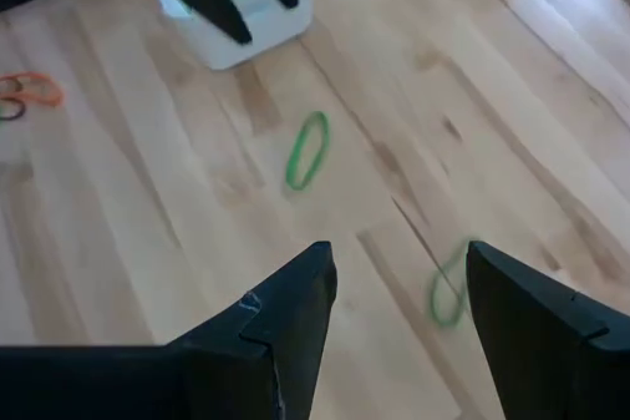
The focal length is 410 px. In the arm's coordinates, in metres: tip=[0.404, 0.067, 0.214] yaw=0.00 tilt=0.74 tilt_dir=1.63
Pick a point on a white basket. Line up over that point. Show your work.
White basket: pixel (278, 23)
Spot straight below the gripper: (399, 324)
Error right in the image: about -0.110 m
Error up in the image: about 0.274 m
Image right, in the arm's axes = (cos(yaw), sin(yaw)) = (cos(0.00), sin(0.00)) = (1.000, 0.000)
Image up, in the arm's axes = (-sin(yaw), cos(yaw)) = (0.000, 1.000)
Move = error right * image right + error up * image up = -0.110 * (1.000, 0.000) + 0.274 * (0.000, 1.000) = (-0.110, 0.274) m
New position = tip + move = (0.404, 0.067) + (-0.110, 0.274) = (0.294, 0.341) m
Length of the move = sqrt((-0.110)^2 + 0.274^2) = 0.295 m
Lined up before the move (within 0.02 m)? 0.295 >= 0.02, so no
